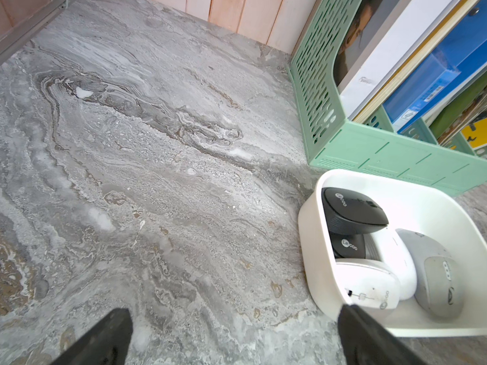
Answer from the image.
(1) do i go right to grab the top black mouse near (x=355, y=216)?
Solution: Yes.
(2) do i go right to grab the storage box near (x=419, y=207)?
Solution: Yes.
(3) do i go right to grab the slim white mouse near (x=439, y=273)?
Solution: Yes.
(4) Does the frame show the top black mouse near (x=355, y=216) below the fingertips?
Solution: No.
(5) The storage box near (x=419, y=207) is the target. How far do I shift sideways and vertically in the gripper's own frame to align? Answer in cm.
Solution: right 26.7; down 7.9
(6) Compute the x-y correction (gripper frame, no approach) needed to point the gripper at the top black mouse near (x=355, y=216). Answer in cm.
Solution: right 13.6; down 5.1
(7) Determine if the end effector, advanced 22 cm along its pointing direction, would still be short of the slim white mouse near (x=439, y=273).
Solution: No.
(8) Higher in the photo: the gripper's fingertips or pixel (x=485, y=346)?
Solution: The gripper's fingertips.
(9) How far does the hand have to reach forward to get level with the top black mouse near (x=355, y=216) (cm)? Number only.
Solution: 14.7
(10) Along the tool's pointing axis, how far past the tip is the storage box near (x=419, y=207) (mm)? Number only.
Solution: 211
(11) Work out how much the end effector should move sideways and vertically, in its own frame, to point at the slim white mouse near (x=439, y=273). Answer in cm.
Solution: right 24.7; down 11.8
